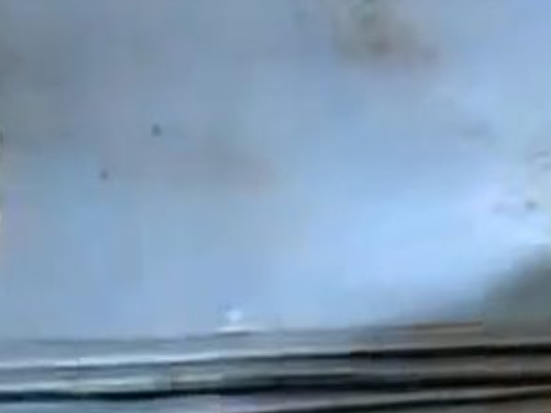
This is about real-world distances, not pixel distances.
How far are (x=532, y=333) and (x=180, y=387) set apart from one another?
15.3 cm

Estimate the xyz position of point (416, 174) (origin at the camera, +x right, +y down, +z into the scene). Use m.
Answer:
(0.065, -0.015, 0.604)

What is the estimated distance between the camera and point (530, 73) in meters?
0.64

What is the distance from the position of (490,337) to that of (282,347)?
90 millimetres

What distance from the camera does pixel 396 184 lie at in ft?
1.97

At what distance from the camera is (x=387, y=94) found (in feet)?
2.06

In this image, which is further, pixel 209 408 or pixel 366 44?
pixel 366 44

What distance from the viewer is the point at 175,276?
0.56 metres

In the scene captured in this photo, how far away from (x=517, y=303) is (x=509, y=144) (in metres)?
0.09

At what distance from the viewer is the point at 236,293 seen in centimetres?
55.6

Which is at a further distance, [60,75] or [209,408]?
[60,75]

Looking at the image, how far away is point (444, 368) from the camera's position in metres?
0.56

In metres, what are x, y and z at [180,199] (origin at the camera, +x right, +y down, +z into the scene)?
(-0.043, -0.003, 0.578)

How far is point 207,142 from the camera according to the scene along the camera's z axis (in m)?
0.59

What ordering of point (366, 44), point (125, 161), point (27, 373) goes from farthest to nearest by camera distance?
point (366, 44) > point (125, 161) > point (27, 373)

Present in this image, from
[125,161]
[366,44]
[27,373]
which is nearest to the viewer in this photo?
[27,373]

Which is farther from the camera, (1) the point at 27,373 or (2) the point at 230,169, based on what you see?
(2) the point at 230,169

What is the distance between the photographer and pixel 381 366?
0.55 metres

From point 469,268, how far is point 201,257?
11.8 centimetres

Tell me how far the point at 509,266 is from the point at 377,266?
58mm

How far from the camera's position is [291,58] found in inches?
24.76

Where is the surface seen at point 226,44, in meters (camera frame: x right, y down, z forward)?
(-0.024, -0.079, 0.626)

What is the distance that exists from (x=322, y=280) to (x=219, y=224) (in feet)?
0.17
